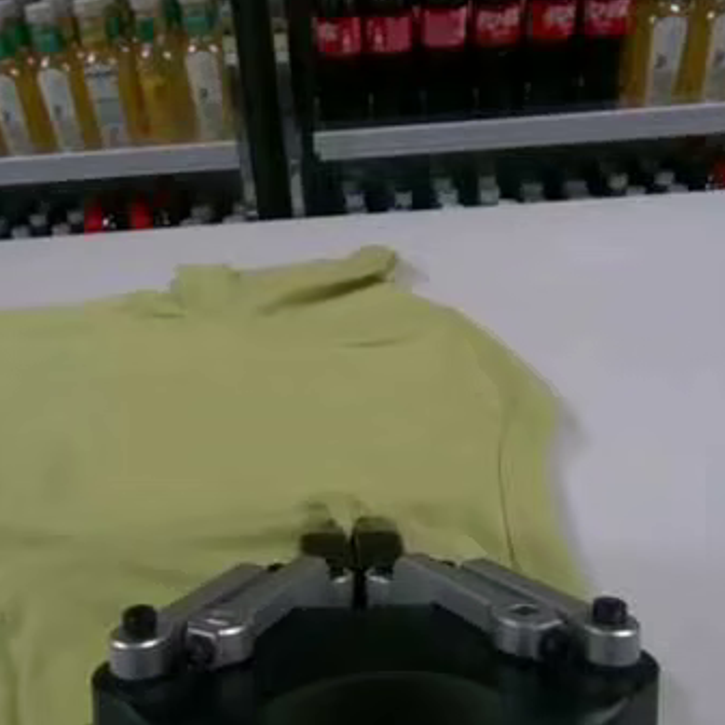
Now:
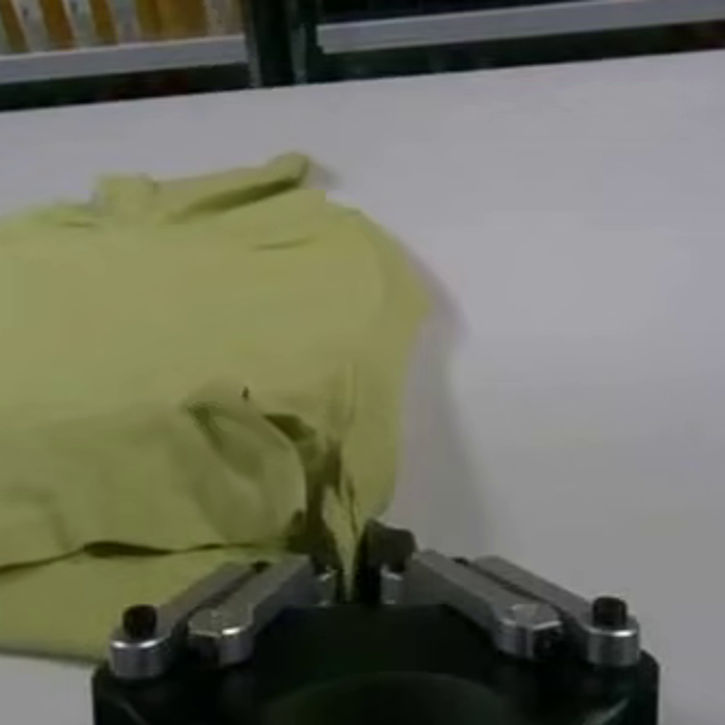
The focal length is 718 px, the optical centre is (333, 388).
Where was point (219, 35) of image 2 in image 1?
[210, 141]
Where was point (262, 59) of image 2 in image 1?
[254, 164]
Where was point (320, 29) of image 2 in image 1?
[317, 136]
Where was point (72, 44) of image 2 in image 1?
[56, 148]
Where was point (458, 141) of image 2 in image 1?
[486, 298]
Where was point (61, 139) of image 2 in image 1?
[22, 280]
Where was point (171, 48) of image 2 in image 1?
[160, 154]
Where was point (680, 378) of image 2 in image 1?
out of view
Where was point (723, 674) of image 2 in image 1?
out of view
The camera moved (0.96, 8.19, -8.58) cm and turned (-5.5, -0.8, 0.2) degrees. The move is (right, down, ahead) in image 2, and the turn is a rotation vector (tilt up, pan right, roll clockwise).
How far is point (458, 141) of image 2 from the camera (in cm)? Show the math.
In image 1: (486, 298)
Lens distortion: small
Without the rotation = (486, 298) rotated by (5.5, 0.8, -0.2) degrees = (499, 226)
Disparity in y = 226 - 141 = 85 px
Pixels from centre = 226 - 388 = -162 px
Depth = (focal length · move down - pixels from centre · move ahead) / disparity = (718 · 8.19 - (-162) · (-8.58)) / 85 = (5880.42 - 1389.96) / 85 = 4490.46 / 85 = 52.8 cm
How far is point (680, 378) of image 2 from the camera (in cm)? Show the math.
In image 1: out of view, so can't triangulate
Estimated depth ≈ 31.0 cm
